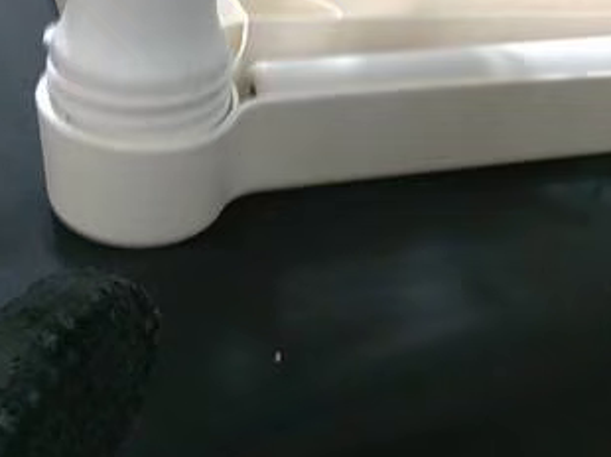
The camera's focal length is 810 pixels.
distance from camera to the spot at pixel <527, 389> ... 23cm
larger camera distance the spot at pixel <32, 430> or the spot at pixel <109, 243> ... The spot at pixel <109, 243>
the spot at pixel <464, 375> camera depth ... 22cm
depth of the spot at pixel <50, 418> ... 7cm
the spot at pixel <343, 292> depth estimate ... 23cm
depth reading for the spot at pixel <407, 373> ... 21cm
